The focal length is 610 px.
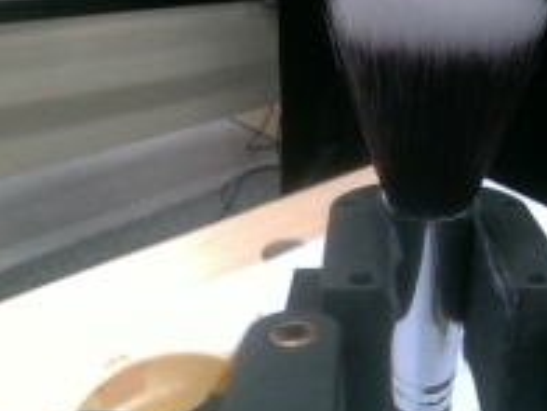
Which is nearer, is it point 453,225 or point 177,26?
point 453,225

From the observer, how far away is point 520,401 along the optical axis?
75 mm

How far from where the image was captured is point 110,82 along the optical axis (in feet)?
5.268

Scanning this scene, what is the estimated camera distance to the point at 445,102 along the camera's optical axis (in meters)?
0.073

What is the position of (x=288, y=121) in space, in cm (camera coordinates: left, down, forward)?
(-4.3, -21.0, 153.1)

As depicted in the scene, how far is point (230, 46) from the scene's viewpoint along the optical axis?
1.809 m

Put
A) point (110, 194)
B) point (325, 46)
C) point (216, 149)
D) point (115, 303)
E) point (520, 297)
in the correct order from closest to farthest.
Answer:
1. point (520, 297)
2. point (115, 303)
3. point (325, 46)
4. point (110, 194)
5. point (216, 149)

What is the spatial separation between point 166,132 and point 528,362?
5.772 feet

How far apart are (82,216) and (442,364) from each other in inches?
71.47

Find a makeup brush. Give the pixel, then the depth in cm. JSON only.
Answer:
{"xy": [431, 143], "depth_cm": 7.7}

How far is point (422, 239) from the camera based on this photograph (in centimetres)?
8.5

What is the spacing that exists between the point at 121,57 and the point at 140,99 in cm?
12.9

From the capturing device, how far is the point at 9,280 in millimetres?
1617

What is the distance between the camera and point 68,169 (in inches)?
73.85

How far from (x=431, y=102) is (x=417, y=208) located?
0.055ft

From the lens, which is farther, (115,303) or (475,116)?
(115,303)

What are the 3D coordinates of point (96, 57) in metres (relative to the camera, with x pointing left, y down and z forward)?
(0.425, -0.362, 1.556)

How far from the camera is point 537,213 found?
583 mm
